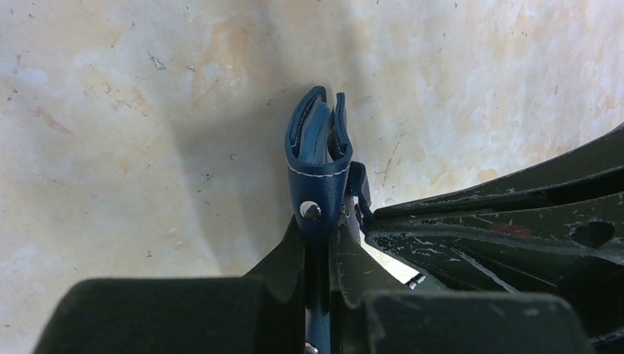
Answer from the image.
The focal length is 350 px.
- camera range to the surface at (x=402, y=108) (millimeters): 197
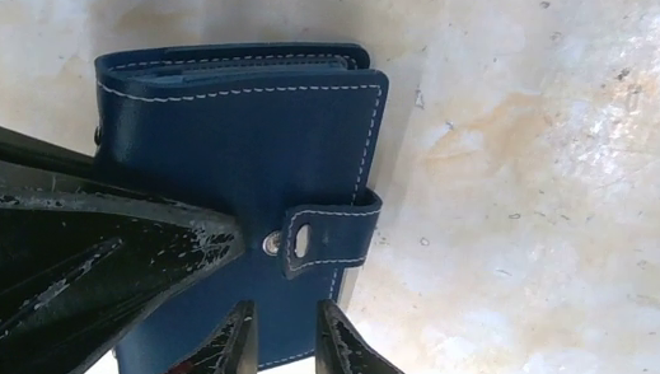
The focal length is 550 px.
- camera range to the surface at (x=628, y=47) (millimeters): 152
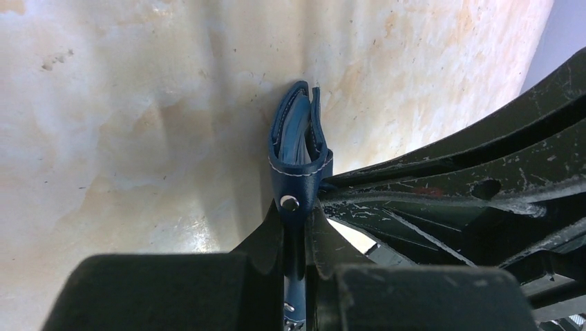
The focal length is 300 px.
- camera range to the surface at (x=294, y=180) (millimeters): 98
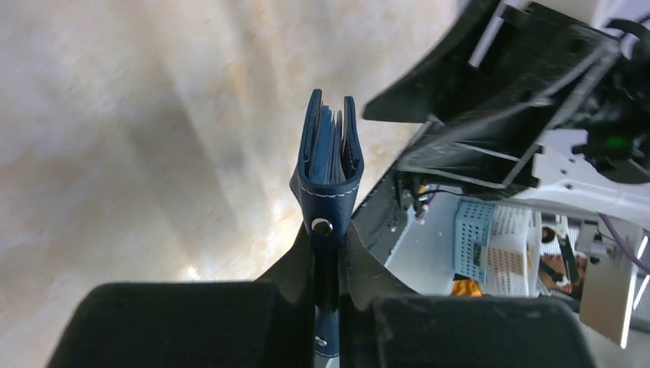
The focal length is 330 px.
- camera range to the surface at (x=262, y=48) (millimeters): 216
